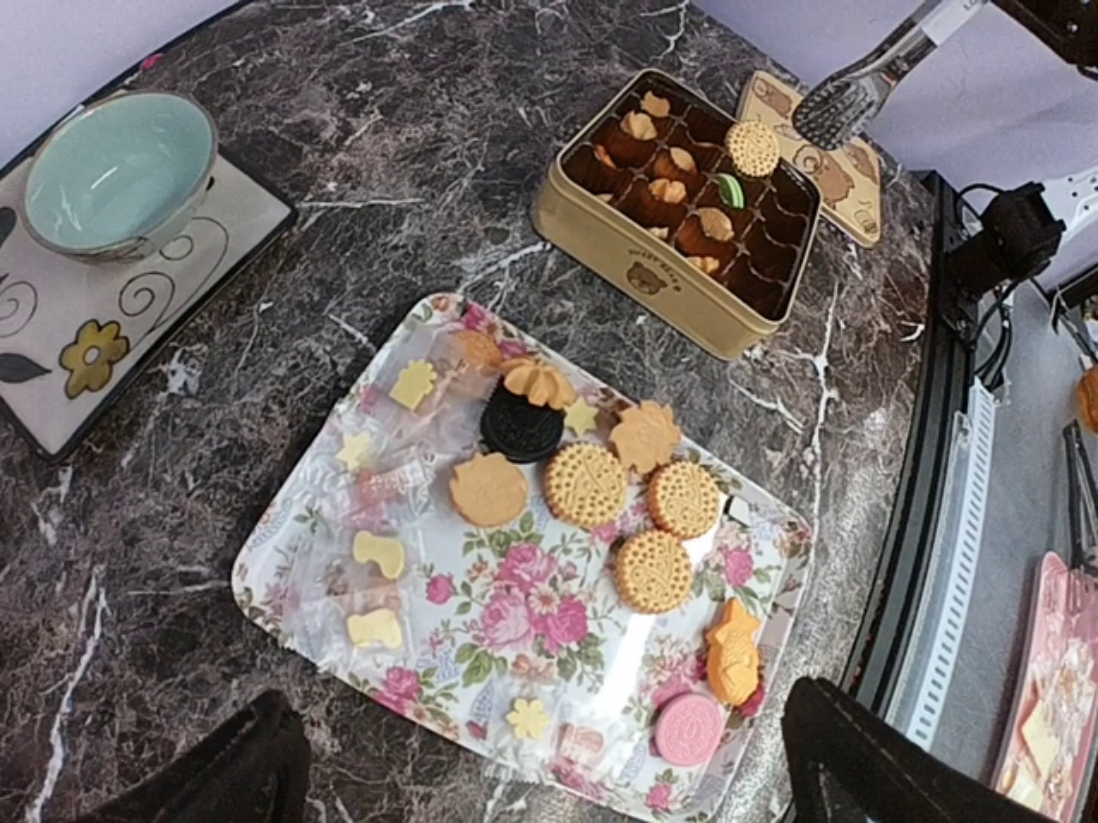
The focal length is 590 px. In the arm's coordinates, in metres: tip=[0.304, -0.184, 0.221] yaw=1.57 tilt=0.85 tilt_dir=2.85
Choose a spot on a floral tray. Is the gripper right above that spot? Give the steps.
Floral tray: pixel (512, 612)
Where the gripper would land: (423, 669)
Error right in the picture ~ 0.046 m
Error up in the picture ~ 0.031 m
Picture right, in the arm's axes = (cos(yaw), sin(yaw)) = (cos(1.57), sin(1.57)) = (0.001, 1.000)
Picture up, in the arm's axes = (-sin(yaw), cos(yaw)) = (-1.000, 0.001)
Move = error right * picture right + error up * picture up = 0.046 * (0.001, 1.000) + 0.031 * (-1.000, 0.001) = (-0.031, 0.046) m
New position = tip + move = (0.304, -0.184) + (-0.031, 0.046) = (0.273, -0.138) m
Distance to move = sqrt((-0.031)**2 + 0.046**2) = 0.055 m
Lined up (within 0.02 m)? 0.055 >= 0.02, so no
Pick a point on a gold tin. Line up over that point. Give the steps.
Gold tin: pixel (738, 307)
Where the gripper would land: (423, 669)
Error right in the picture ~ 0.179 m
Error up in the picture ~ 0.207 m
Picture right, in the arm's axes = (cos(yaw), sin(yaw)) = (cos(1.57), sin(1.57)) = (0.001, 1.000)
Picture up, in the arm's axes = (-sin(yaw), cos(yaw)) = (-1.000, 0.001)
Move = error right * picture right + error up * picture up = 0.179 * (0.001, 1.000) + 0.207 * (-1.000, 0.001) = (-0.207, 0.179) m
New position = tip + move = (0.304, -0.184) + (-0.207, 0.179) = (0.097, -0.005) m
Distance to move = sqrt((-0.207)**2 + 0.179**2) = 0.274 m
Lined up already (within 0.02 m)? 0.274 >= 0.02, so no
